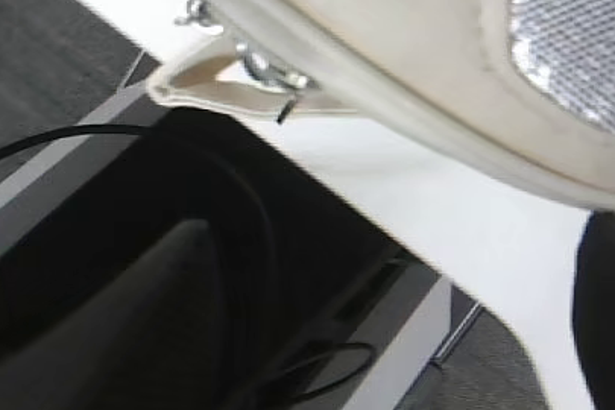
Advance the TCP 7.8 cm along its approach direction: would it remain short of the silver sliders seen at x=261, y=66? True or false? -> False
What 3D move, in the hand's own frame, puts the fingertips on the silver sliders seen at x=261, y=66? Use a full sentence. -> The TCP reaches the silver sliders seen at x=261, y=66 after a tool-frame translation of 26 mm left, 24 mm up and 36 mm forward.
